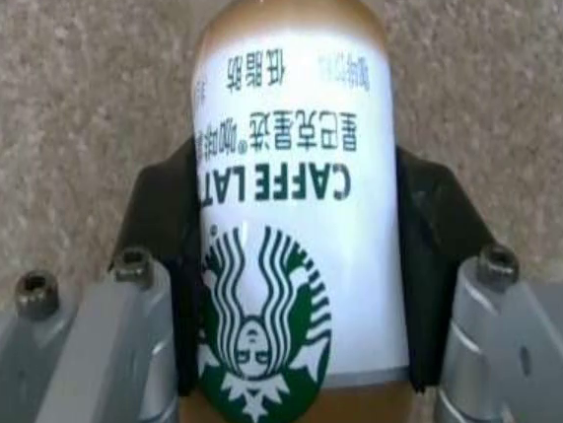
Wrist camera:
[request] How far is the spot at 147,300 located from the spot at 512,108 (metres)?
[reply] 0.118
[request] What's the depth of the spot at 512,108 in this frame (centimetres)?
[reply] 14.7
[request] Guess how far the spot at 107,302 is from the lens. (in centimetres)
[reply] 7.4
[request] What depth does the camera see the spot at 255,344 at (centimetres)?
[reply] 9.4
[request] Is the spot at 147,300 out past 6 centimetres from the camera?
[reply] Yes.
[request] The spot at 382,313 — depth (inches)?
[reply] 3.9
